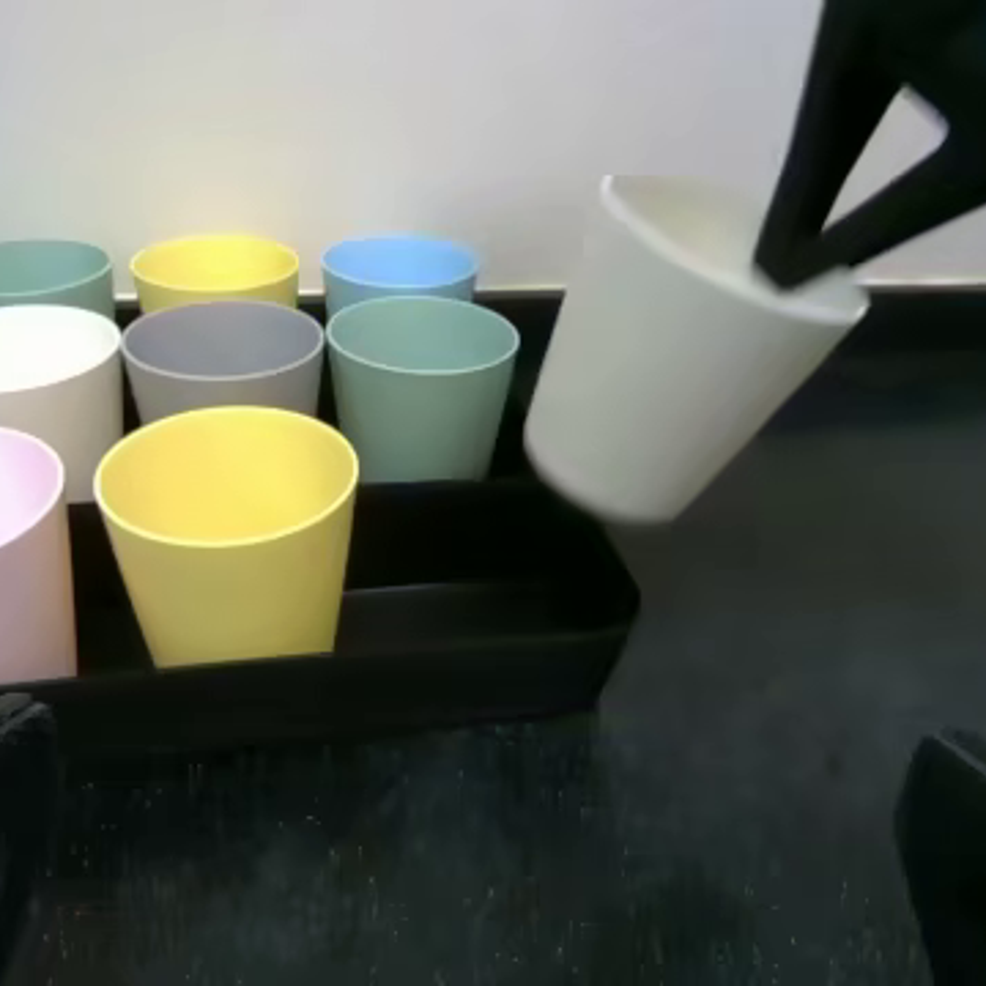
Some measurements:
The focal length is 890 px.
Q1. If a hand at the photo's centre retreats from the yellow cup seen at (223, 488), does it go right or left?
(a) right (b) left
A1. a

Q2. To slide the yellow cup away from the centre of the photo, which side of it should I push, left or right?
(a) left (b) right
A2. b

